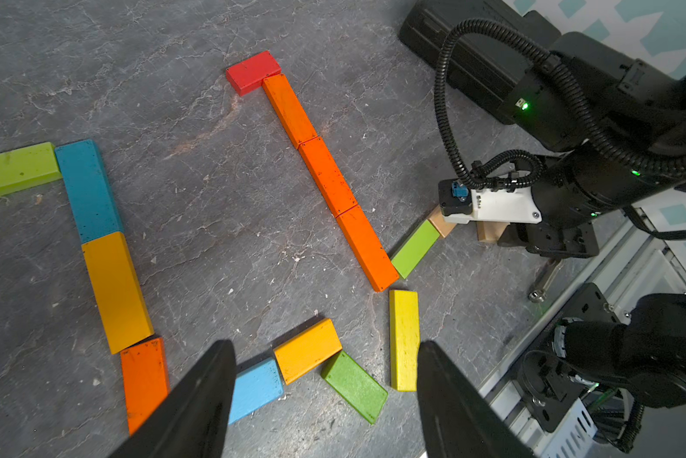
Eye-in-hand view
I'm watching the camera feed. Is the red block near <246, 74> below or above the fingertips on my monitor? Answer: Above.
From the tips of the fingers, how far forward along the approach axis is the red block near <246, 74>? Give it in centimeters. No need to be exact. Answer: 31
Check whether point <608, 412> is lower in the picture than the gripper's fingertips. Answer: Yes.
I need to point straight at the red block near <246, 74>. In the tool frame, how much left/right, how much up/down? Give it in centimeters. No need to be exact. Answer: 9 to the left, then 5 up
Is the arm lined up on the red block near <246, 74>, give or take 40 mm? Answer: No.
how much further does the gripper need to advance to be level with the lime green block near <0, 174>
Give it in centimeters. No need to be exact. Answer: 16
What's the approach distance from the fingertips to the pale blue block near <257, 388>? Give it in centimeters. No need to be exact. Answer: 9
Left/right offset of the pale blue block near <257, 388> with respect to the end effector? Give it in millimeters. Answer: 57 to the left
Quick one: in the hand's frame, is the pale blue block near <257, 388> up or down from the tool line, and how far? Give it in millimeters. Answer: 166 down
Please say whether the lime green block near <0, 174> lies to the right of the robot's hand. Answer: No.
